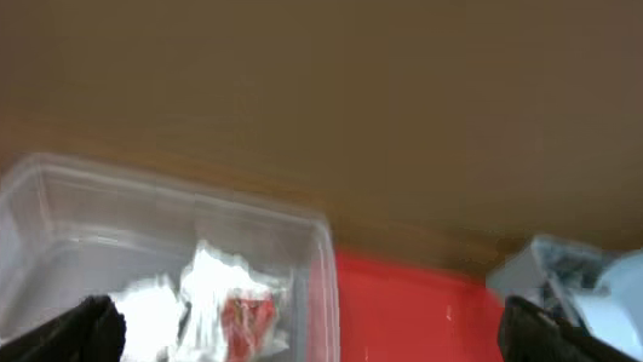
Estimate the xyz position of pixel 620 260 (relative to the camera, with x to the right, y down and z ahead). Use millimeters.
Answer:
(436, 116, 578)

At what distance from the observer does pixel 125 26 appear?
44.1 centimetres

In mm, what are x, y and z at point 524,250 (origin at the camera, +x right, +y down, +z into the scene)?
(288, 98, 562)

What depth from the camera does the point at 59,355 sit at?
0.236ft

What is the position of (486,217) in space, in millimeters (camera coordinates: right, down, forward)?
(276, 61, 664)

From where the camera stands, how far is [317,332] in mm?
397

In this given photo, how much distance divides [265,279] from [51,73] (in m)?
0.37

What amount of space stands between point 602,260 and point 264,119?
54.6cm

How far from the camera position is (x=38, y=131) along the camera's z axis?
1.720 feet

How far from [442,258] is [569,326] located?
22.19 inches

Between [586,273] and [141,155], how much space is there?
0.69 m

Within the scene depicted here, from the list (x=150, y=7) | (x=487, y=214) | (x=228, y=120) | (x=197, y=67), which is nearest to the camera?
(x=150, y=7)

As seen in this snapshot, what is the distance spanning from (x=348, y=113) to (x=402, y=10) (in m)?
0.14

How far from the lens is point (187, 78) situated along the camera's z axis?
0.49 m

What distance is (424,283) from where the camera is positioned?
1.833 feet

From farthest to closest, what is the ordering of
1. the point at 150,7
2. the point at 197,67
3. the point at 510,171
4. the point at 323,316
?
the point at 510,171, the point at 197,67, the point at 150,7, the point at 323,316

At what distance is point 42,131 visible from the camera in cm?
52.7

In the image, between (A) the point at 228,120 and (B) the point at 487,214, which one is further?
(B) the point at 487,214

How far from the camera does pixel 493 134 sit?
55.3 cm

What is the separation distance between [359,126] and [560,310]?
1.124ft

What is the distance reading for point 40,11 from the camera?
0.43 m

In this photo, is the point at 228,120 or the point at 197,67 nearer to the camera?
the point at 197,67
